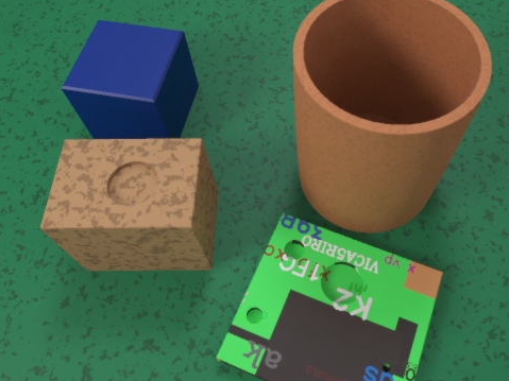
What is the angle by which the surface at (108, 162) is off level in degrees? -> 0 deg.
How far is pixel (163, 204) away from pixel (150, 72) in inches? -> 4 in.
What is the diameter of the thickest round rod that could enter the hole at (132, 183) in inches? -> 1 in.
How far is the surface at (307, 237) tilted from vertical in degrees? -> 89 deg.
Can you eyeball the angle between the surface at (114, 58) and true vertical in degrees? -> 90 deg.
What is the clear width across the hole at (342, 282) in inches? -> 1 in.
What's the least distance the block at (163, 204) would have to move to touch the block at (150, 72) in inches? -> 1 in.
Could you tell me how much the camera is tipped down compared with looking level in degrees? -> 62 deg.
